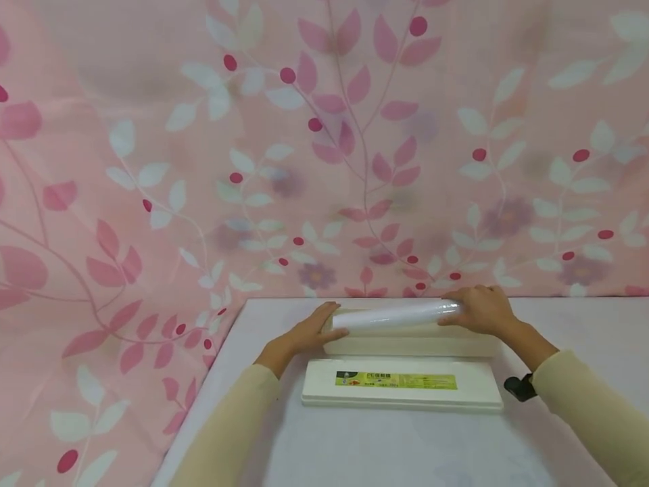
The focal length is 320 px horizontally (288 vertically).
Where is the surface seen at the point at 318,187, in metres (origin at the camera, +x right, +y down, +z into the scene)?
(-0.011, -0.122, 0.618)

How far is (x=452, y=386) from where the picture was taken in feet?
1.75

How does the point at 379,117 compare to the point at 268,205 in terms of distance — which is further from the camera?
the point at 268,205

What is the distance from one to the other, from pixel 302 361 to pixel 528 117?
0.65 meters

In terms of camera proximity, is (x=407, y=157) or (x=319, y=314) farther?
(x=319, y=314)

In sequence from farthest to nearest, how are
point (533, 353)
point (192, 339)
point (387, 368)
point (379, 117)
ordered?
point (192, 339) > point (387, 368) > point (379, 117) > point (533, 353)

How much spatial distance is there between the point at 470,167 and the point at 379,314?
0.35m

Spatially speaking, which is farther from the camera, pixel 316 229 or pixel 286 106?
pixel 316 229

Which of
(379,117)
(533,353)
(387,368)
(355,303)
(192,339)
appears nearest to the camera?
(533,353)

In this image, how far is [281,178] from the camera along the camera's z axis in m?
0.62

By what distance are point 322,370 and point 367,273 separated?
25.7 centimetres

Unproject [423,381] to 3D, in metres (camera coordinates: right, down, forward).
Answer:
(0.174, 0.268, 0.546)

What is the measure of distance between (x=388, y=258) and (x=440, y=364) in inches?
10.15

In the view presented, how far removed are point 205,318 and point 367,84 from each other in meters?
0.57

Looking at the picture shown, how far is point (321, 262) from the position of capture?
2.426 ft

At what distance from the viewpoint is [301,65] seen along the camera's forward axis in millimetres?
481

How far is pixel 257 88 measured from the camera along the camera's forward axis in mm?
510

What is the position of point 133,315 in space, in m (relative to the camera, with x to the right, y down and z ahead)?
(-0.278, 0.116, 0.475)

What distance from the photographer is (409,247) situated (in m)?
0.68

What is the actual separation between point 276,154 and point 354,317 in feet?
1.25

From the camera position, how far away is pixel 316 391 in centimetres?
56.0

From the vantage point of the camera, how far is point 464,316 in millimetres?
522

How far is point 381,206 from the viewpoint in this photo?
62.5cm
